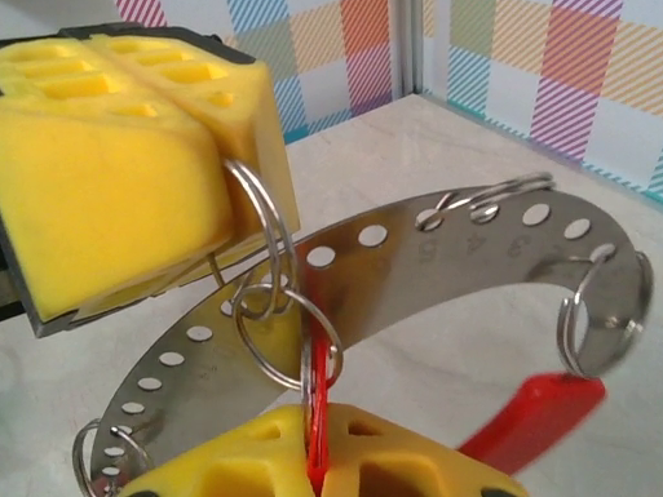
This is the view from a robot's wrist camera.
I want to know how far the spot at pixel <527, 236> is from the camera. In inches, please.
5 in
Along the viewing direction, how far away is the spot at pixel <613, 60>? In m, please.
0.58 m
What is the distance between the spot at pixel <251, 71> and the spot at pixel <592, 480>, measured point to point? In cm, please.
39 cm
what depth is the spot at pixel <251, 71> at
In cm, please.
9 cm
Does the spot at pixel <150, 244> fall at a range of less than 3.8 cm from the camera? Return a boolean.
false
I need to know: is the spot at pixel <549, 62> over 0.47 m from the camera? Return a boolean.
true
